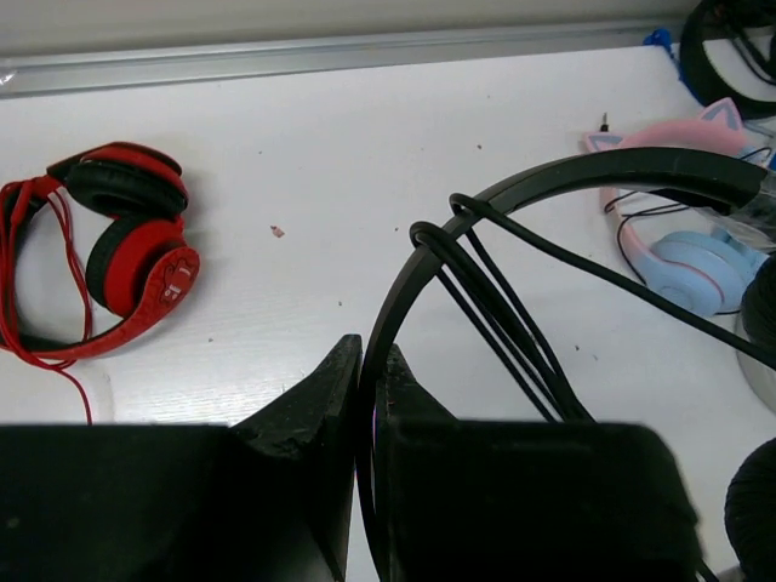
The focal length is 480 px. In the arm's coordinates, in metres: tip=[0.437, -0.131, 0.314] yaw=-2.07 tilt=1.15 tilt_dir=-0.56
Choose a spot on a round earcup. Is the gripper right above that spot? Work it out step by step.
Round earcup: pixel (123, 260)
Going straight down, the gripper lands at: (368, 348)
Error right in the image ≈ -0.168 m
Error up in the image ≈ 0.092 m
Image right, in the arm's axes = (cos(yaw), sin(yaw)) = (cos(-2.07), sin(-2.07)) = (-0.479, -0.878)
Image up, in the arm's axes = (-sin(yaw), cos(yaw)) = (0.878, -0.479)
Move = error right * image right + error up * image up = -0.168 * (-0.479, -0.878) + 0.092 * (0.878, -0.479) = (0.161, 0.103) m
New position = tip + move = (0.437, -0.131) + (0.161, 0.103) = (0.598, -0.028) m
Length of the move = sqrt(0.161^2 + 0.103^2) = 0.191 m
Lined up (within 0.02 m)? 0.191 >= 0.02, so no
